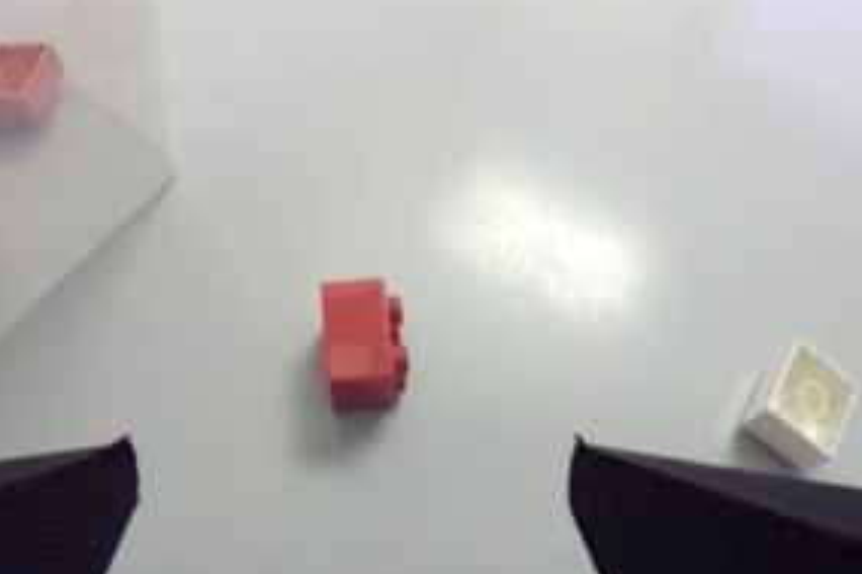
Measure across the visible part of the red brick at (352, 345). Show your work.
Physical size ≈ 2.4 cm
Opposite edges: (322, 347), (404, 343)
Size in the image = √((404 − 322)² + (347 − 343)²) = 82 px
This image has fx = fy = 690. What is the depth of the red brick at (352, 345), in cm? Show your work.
Depth = focal length × physical size / size in the image = 690 × 2.4 / 82 = 20.2 cm
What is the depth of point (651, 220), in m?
0.250
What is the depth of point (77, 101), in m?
0.188
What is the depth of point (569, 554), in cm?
19.6
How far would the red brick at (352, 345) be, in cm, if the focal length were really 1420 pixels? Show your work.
Depth = focal length × physical size / size in the image = 1420 × 2.4 / 82 = 41.6 cm
